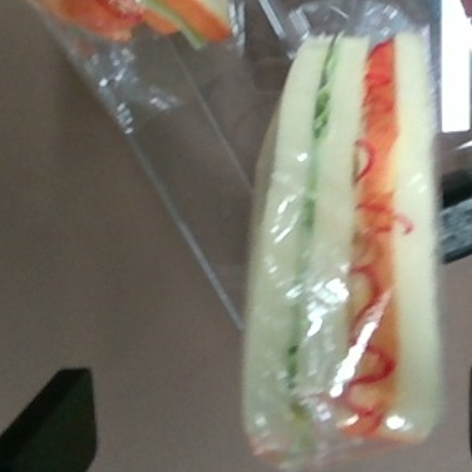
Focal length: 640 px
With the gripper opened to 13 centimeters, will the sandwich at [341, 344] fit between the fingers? yes
